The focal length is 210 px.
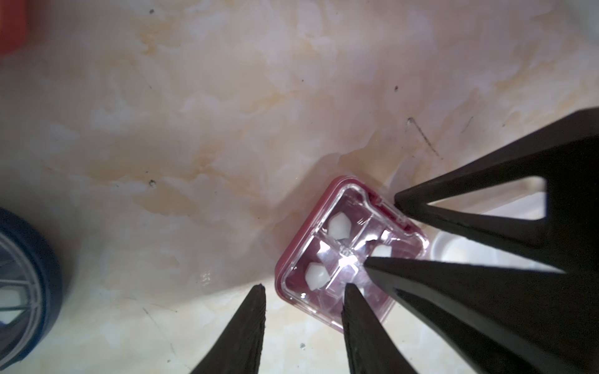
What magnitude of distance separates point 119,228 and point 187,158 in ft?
0.148

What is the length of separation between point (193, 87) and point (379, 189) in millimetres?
111

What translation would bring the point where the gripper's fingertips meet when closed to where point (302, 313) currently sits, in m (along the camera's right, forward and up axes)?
(0.001, 0.031, -0.024)

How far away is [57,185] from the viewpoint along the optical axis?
0.094m

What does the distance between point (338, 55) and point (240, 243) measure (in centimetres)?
10.8

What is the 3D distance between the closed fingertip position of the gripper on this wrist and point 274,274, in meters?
0.028

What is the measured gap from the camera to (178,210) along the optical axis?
10.5 centimetres

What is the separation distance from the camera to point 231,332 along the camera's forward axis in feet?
0.223

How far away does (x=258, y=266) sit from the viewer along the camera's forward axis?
0.117 meters

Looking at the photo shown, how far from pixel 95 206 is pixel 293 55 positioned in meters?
0.117

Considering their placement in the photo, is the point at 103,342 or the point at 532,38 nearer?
the point at 103,342

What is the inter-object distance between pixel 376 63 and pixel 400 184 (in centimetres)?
6.7

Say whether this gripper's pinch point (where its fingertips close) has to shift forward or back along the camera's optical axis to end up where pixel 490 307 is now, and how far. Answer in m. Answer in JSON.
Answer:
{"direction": "back", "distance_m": 0.041}

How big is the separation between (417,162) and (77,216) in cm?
18.0

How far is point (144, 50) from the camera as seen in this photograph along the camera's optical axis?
0.093 m

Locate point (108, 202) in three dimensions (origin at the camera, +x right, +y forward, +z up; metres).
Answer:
(-0.090, 0.098, -0.009)

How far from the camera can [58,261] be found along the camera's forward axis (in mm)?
97

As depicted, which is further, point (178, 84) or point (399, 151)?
point (399, 151)

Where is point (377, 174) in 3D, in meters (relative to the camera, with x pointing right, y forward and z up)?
(0.046, 0.124, 0.004)

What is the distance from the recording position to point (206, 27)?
97mm

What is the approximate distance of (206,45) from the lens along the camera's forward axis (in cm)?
9.7

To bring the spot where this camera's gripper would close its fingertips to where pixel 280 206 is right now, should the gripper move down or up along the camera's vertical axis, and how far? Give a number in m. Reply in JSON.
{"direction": "up", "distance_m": 0.038}

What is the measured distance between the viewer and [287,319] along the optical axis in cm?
12.5

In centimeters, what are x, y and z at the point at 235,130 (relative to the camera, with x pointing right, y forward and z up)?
(-3.2, 10.5, 2.4)
